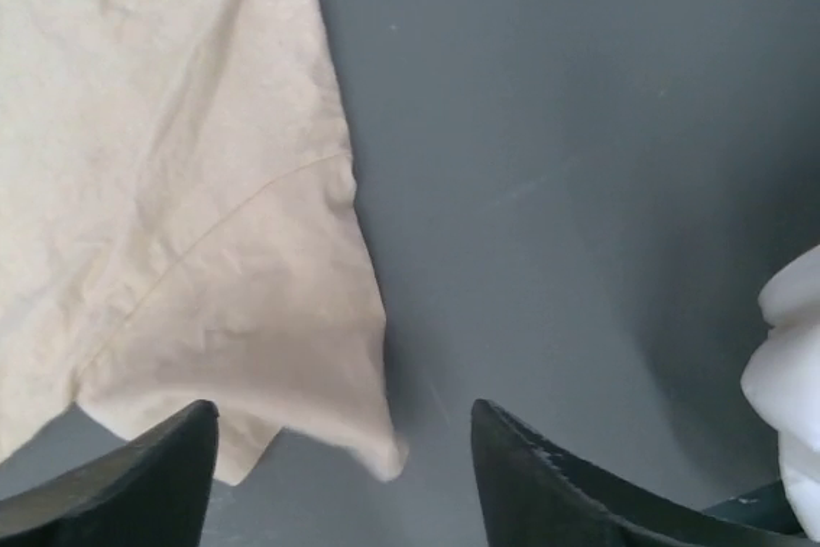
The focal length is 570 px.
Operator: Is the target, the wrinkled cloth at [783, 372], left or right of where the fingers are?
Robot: right
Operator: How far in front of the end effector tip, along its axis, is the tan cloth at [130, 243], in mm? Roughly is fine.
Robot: 154 millimetres
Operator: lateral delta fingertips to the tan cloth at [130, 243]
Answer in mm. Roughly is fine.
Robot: left by 118 millimetres
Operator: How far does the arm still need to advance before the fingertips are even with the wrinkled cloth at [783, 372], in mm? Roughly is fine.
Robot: 32 millimetres
